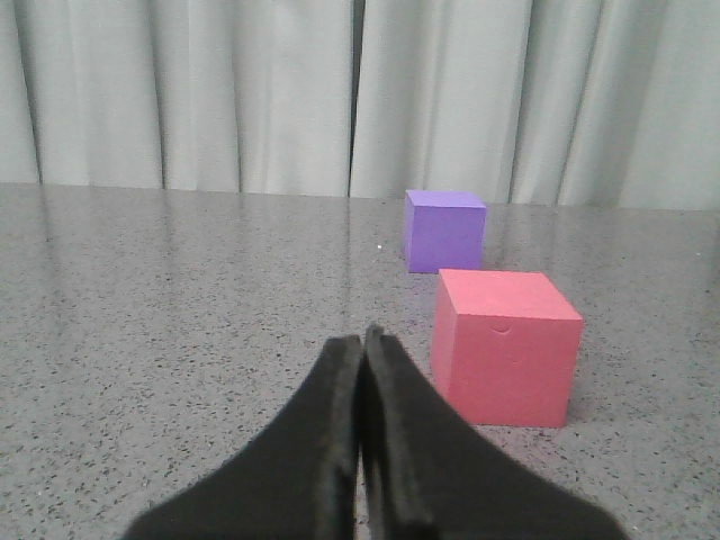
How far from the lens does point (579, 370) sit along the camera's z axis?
332 millimetres

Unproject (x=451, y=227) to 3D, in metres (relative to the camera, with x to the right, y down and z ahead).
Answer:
(0.076, -0.014, 0.461)

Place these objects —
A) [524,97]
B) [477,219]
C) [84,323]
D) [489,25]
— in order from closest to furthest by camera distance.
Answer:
[84,323] → [477,219] → [489,25] → [524,97]

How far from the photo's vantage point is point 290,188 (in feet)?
2.409

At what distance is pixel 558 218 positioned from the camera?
669mm

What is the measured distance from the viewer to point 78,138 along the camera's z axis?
27.79 inches

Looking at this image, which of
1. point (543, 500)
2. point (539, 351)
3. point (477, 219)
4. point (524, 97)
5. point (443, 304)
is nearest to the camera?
point (543, 500)

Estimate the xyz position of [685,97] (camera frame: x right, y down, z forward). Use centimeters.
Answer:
(41.4, -18.8, 70.9)

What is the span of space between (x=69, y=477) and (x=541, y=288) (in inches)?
9.36

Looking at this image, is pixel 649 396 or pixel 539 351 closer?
pixel 539 351

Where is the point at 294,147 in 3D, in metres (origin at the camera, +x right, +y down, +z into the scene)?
(-0.087, -0.127, 0.719)

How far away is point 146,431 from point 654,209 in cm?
69.4

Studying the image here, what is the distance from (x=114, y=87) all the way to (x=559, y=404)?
63.1 cm

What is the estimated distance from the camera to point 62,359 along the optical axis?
320 mm

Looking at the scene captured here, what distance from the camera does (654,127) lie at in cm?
72.4

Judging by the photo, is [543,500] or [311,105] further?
[311,105]

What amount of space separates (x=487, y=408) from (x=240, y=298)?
0.208m

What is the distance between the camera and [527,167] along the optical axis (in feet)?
2.358

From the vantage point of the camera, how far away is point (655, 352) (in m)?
0.358

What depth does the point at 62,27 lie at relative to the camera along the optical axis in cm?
66.9

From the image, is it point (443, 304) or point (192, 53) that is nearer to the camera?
point (443, 304)

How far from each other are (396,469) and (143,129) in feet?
2.325

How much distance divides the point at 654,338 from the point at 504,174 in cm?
36.8
